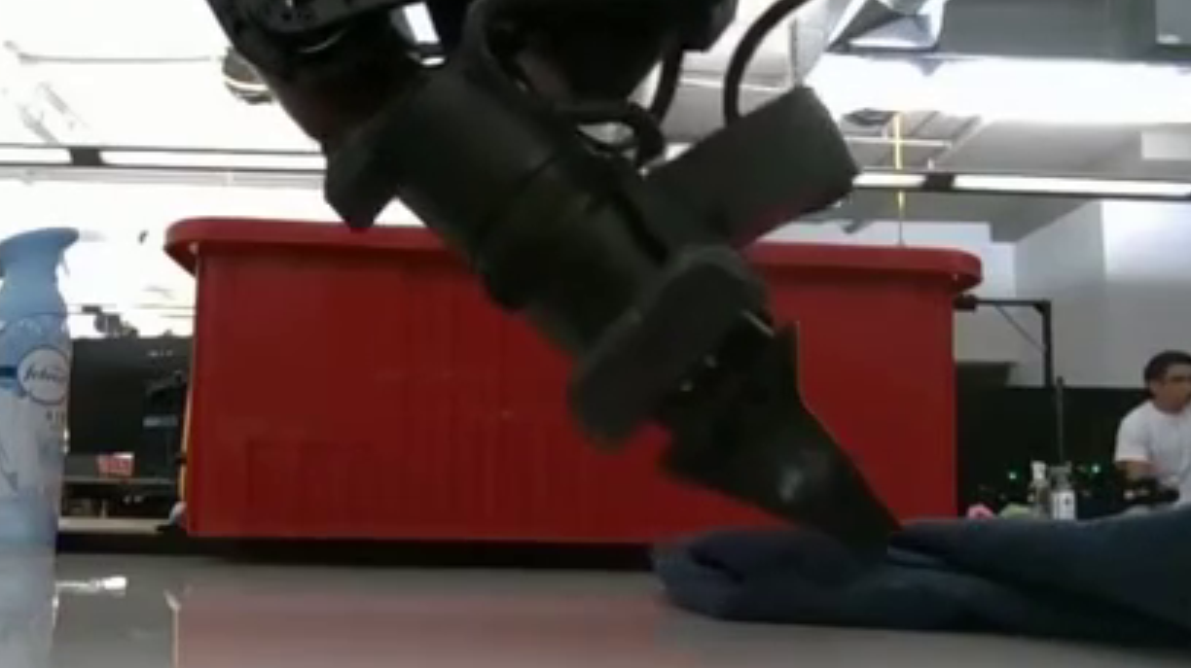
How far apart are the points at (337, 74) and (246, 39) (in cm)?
3.0
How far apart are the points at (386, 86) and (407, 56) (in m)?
0.014
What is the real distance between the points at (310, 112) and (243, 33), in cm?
3.9
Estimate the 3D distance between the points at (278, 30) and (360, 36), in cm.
2.6
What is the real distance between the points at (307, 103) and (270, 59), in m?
0.028
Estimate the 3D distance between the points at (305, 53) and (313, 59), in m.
0.004
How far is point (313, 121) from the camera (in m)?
0.350
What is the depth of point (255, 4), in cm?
30.8
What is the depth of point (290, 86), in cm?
32.3
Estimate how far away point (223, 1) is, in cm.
31.2
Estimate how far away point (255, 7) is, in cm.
30.7
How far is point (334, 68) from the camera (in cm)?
31.3
